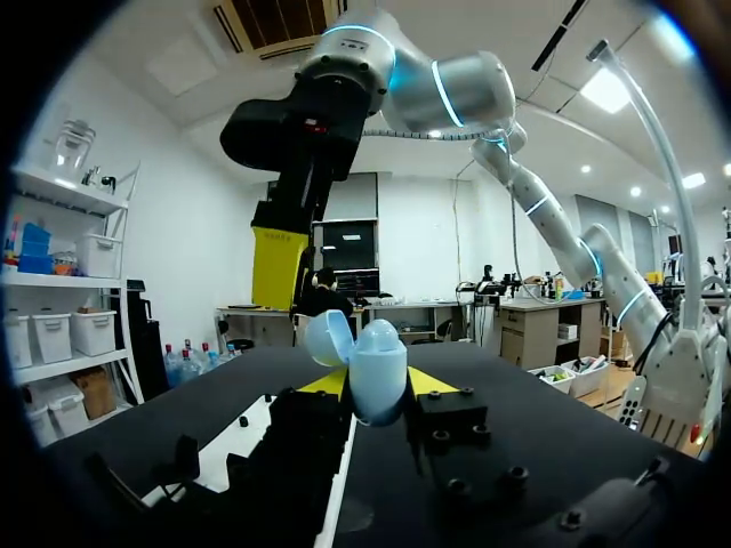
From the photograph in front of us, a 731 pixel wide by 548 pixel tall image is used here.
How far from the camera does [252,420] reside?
24.7 centimetres

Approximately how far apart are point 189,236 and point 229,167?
3.601 ft

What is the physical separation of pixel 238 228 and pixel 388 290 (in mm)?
2154

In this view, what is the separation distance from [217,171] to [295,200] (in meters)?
3.083

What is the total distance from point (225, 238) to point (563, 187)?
4.929m

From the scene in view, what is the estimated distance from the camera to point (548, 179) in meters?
2.640

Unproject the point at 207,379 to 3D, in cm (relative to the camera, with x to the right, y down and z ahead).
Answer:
(-34.0, 20.2, 36.3)

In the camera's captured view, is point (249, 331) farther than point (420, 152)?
Yes

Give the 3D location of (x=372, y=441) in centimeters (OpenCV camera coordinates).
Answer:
(-0.4, 18.9, 23.4)

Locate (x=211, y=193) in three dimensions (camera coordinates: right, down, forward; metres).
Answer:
(-1.897, -0.984, 2.167)

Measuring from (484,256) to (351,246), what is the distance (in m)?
1.746

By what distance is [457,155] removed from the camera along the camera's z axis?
246.9cm

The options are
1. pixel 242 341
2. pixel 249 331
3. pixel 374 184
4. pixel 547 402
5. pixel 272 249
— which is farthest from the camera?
pixel 374 184

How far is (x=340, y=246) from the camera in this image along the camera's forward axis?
3135 mm

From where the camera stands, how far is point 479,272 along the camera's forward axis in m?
2.906

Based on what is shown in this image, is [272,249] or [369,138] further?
[369,138]

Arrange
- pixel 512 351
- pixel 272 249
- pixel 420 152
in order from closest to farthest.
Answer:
1. pixel 272 249
2. pixel 512 351
3. pixel 420 152

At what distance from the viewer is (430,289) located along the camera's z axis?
292.8 cm

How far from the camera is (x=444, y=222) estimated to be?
298.2 cm

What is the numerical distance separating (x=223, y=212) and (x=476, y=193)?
10.846 ft

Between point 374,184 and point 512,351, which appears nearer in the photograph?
point 512,351

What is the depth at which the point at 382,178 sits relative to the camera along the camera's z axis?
3064 mm

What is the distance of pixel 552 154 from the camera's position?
79.53 inches
